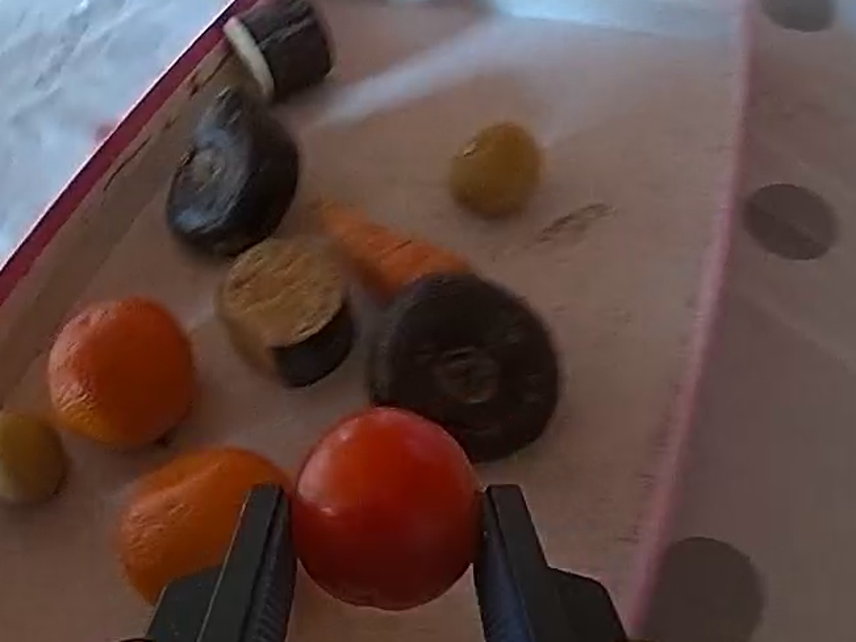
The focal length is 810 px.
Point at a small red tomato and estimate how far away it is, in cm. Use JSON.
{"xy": [388, 492], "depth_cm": 10.7}
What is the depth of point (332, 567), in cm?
10.9
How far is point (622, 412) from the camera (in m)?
0.191
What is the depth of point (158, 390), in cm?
19.2
